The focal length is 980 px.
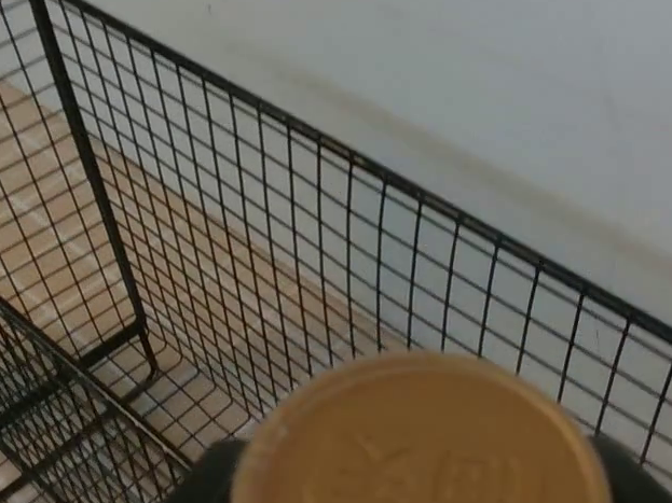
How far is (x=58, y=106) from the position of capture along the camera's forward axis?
2.399 ft

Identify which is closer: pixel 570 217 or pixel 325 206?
pixel 570 217

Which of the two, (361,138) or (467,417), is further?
(361,138)

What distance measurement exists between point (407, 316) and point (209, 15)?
0.599 feet

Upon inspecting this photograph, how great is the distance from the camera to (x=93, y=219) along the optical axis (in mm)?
638

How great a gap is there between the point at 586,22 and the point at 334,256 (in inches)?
10.01

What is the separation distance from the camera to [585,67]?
330mm

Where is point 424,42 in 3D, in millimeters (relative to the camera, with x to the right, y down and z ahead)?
(35, -82, 383)

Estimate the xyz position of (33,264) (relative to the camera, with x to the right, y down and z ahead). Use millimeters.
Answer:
(-179, 8, 589)

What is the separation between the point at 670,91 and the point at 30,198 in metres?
0.466

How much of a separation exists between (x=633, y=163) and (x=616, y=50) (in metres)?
0.043

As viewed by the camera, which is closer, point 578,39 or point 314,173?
point 578,39

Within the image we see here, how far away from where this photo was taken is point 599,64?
12.80 inches

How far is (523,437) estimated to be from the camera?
90mm

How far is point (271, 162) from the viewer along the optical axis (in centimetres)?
52.8

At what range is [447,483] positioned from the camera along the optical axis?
0.283 ft

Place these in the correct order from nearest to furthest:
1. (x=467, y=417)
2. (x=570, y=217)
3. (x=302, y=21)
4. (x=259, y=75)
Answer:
(x=467, y=417) < (x=570, y=217) < (x=302, y=21) < (x=259, y=75)

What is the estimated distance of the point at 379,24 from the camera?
0.396 m

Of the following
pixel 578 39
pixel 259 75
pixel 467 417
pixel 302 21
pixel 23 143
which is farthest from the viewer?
pixel 23 143

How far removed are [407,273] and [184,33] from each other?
0.562 ft

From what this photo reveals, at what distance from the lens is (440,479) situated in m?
0.087

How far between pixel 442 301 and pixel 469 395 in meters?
0.360

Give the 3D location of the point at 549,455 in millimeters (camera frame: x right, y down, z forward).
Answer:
(20, 19, 89)
